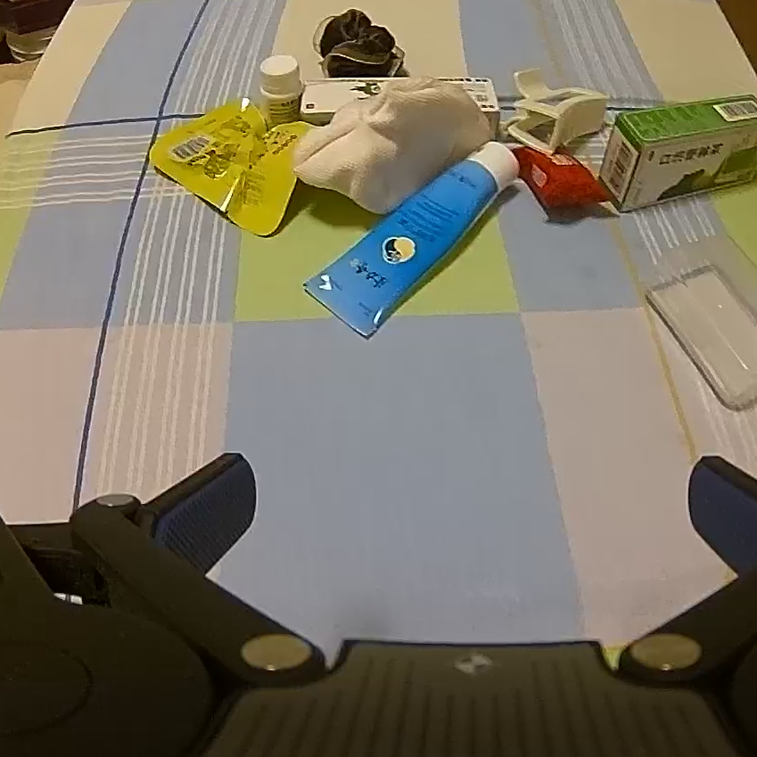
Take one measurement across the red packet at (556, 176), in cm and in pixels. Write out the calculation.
True size ≈ 3.3 cm
Opposite edges: (534, 194), (578, 161)
Size in the image = √((578 − 534)² + (194 − 161)²) = 55 px
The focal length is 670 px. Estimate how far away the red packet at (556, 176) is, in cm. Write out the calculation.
Depth = focal length × true size ÷ size in the image = 670 × 3.3 ÷ 55 = 40.2 cm
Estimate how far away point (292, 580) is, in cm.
25.5
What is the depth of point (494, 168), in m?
0.38
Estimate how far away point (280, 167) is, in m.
0.36
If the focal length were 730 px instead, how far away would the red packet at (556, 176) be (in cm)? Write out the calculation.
Depth = focal length × true size ÷ size in the image = 730 × 3.3 ÷ 55 = 43.8 cm
